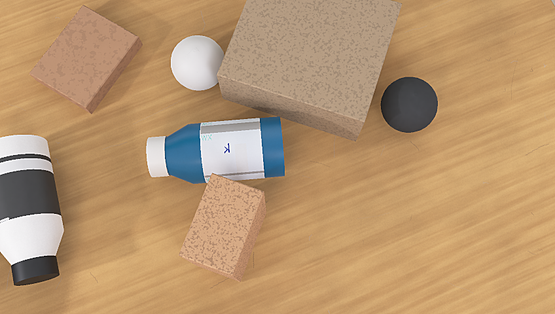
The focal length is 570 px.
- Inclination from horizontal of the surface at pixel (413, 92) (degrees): 7 degrees
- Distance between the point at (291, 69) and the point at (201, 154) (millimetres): 90 mm
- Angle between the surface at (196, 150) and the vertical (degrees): 80 degrees
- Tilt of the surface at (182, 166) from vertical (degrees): 42 degrees
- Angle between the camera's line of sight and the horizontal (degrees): 75 degrees
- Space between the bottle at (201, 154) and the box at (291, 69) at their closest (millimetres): 8 mm
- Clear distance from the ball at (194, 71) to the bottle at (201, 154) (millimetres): 30 mm
